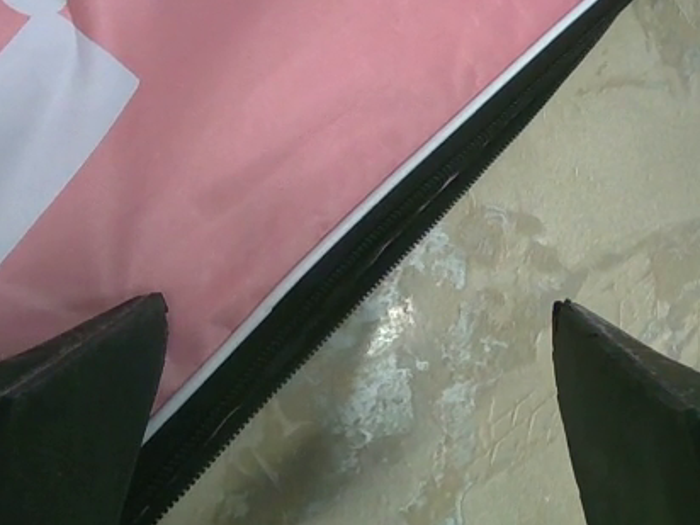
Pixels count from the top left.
How far is the pink cover at (152, 33) from the end of the gripper fingers? [centimetres] Tell me briefly.
The Euclidean distance from the gripper fingertips to the pink cover at (152, 33) is 8.3 cm.
